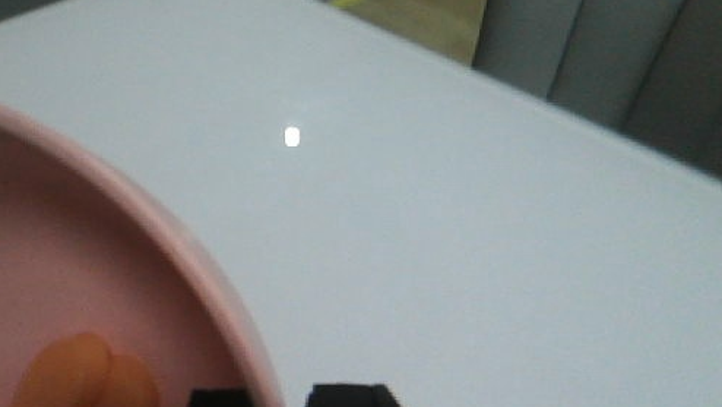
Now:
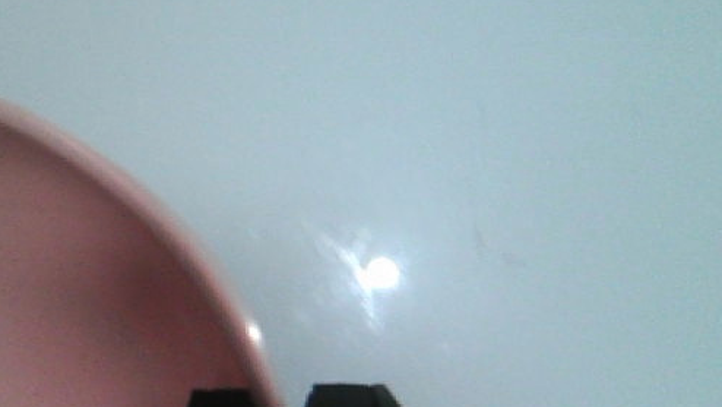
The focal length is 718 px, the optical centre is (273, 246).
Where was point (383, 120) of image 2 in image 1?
out of view
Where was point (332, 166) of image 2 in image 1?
out of view
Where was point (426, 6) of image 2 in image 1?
[565, 313]
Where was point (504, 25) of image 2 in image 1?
[655, 355]
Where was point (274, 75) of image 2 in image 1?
[398, 357]
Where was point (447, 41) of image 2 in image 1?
[593, 360]
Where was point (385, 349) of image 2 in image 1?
out of view
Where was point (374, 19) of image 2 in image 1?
[510, 316]
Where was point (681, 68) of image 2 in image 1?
out of view
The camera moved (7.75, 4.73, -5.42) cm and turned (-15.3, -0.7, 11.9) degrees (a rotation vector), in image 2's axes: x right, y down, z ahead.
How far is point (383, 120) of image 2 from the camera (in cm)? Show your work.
In image 1: out of view, so can't triangulate
Depth by eye ≈ 44.5 cm
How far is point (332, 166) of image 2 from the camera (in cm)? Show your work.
In image 1: out of view, so can't triangulate
Depth by eye ≈ 42.7 cm
